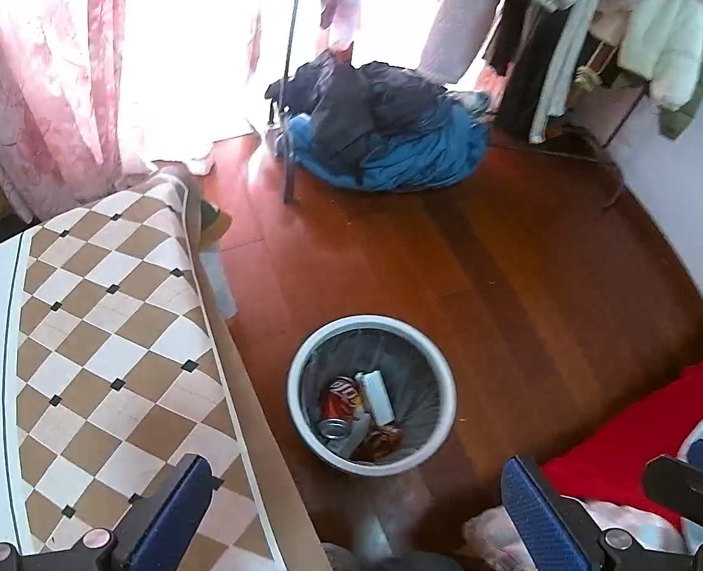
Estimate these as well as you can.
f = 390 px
Of the two, point (601, 177) and point (412, 34), the farther is point (601, 177).
The range from the camera to point (25, 381) is 318 millimeters.
Point (551, 300) has a depth from the camera of 1073 millimeters.
